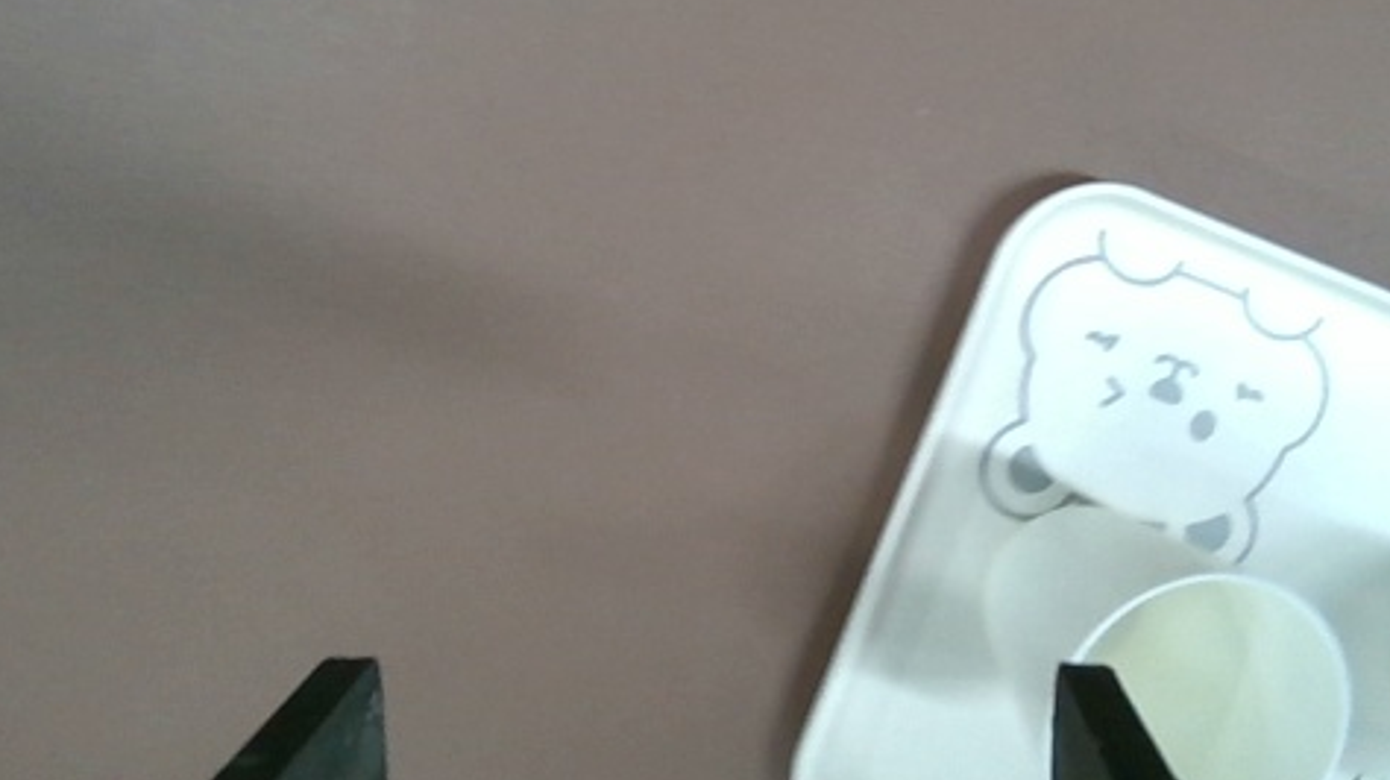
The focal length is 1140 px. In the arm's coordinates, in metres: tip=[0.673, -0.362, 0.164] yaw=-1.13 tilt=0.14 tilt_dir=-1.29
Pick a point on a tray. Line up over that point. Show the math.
Tray: at (1388, 458)
Where the gripper would land: (676, 448)
Offset right in the image ≈ 0.222 m
Offset up in the image ≈ -0.015 m
Image right, in the arm's axes = (cos(yaw), sin(yaw)) = (cos(-1.13), sin(-1.13)) = (0.427, -0.904)
Image up, in the arm's axes = (-sin(yaw), cos(yaw)) = (0.904, 0.427)
Move = offset right * image right + offset up * image up = 0.222 * (0.427, -0.904) + (-0.015) * (0.904, 0.427) = (0.081, -0.207) m
Goal = tip + move = (0.673, -0.362) + (0.081, -0.207) = (0.754, -0.569) m
Length of the move = sqrt(0.081^2 + (-0.207)^2) = 0.222 m
Lined up already (within 0.02 m)? 0.222 >= 0.02, so no
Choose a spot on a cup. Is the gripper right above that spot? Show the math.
Cup: at (1227, 661)
Where the gripper would land: (676, 448)
Offset right in the image ≈ 0.149 m
Offset up in the image ≈ -0.059 m
Image right, in the arm's axes = (cos(yaw), sin(yaw)) = (cos(-1.13), sin(-1.13)) = (0.427, -0.904)
Image up, in the arm's axes = (-sin(yaw), cos(yaw)) = (0.904, 0.427)
Move = offset right * image right + offset up * image up = 0.149 * (0.427, -0.904) + (-0.059) * (0.904, 0.427) = (0.010, -0.160) m
Goal = tip + move = (0.673, -0.362) + (0.010, -0.160) = (0.683, -0.522) m
Length of the move = sqrt(0.010^2 + (-0.160)^2) = 0.160 m
Lined up (within 0.02 m)? 0.160 >= 0.02, so no
